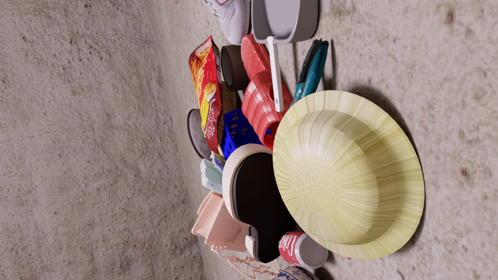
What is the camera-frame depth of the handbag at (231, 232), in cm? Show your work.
Edge pixels: (210, 191), (275, 275)
Physical size parallel to the image plane ≈ 22.5 cm
Apparent size = √((275 - 210)² + (275 - 191)²) = 106 px
Focal length ≈ 360 px
Depth = focal length × physical size / apparent size = 360 × 22.5 / 106 = 76.4 cm
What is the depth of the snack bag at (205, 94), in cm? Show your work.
Edge pixels: (206, 39), (217, 153)
Physical size parallel to the image plane ≈ 22.3 cm
Apparent size = √((217 - 206)² + (153 - 39)²) = 115 px
Depth = focal length × physical size / apparent size = 360 × 22.3 / 115 = 69.8 cm
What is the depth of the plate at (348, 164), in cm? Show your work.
Edge pixels: (348, 92), (348, 257)
Physical size parallel to the image plane ≈ 17.2 cm
Apparent size = 257 - 92 = 165 px
Depth = focal length × physical size / apparent size = 360 × 17.2 / 165 = 37.5 cm
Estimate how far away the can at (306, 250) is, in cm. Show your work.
Edge pixels: (282, 236), (321, 266)
Physical size parallel to the image plane ≈ 7.8 cm
Apparent size = √((321 - 282)² + (266 - 236)²) = 49 px
Depth = focal length × physical size / apparent size = 360 × 7.8 / 49 = 57.3 cm
